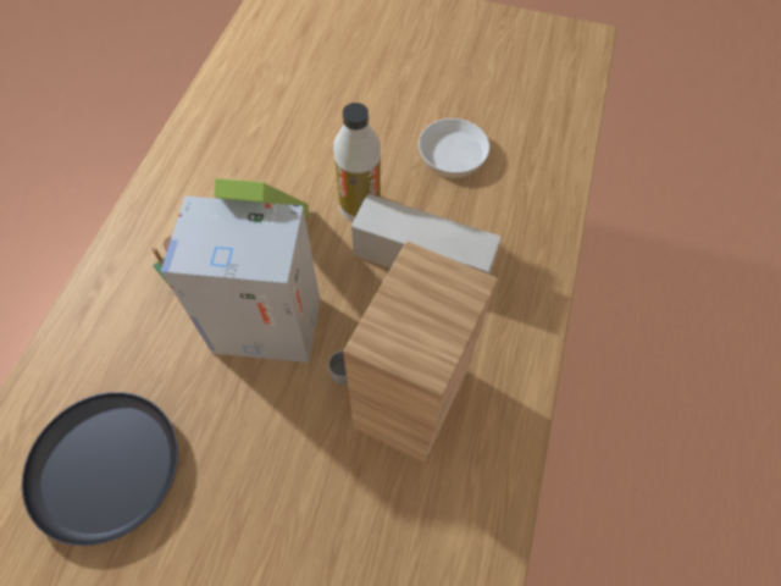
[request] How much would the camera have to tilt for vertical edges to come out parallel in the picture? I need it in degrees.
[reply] 61
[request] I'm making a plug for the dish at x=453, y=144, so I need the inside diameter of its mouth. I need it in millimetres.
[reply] 98
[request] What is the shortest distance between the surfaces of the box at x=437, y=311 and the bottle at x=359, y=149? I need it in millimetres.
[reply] 180
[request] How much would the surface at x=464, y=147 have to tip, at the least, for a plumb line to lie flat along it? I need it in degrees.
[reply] 90
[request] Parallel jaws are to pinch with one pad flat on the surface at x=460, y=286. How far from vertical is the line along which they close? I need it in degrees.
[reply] 0
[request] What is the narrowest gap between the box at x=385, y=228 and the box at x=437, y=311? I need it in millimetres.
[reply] 91
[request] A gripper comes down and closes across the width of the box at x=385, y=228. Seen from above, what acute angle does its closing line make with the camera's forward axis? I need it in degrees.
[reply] 21
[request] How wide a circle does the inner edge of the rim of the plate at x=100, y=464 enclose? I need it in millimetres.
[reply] 159
